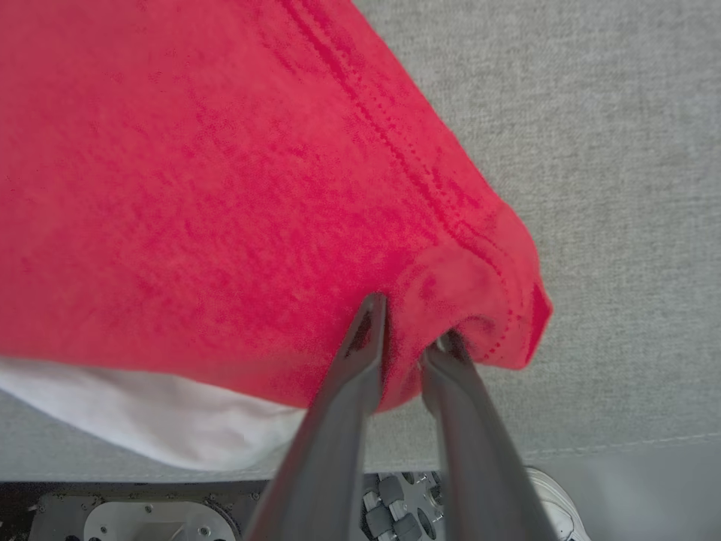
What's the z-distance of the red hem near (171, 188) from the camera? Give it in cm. 11.3
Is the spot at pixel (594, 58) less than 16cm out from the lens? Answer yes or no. Yes.
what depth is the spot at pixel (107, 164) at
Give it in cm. 11.3
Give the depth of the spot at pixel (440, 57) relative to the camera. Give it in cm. 10.6
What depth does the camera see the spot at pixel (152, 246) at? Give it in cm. 11.8
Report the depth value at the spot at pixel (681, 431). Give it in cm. 12.3
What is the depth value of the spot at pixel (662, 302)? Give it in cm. 11.1
